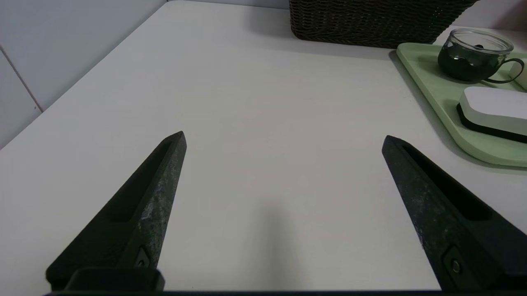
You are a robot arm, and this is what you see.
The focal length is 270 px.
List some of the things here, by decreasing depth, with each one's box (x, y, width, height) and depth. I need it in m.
1. dark wicker basket: [289, 0, 189, 48], 0.405 m
2. green tray: [397, 43, 130, 124], 0.347 m
3. glass cup: [438, 29, 87, 54], 0.342 m
4. white eraser: [459, 87, 68, 49], 0.272 m

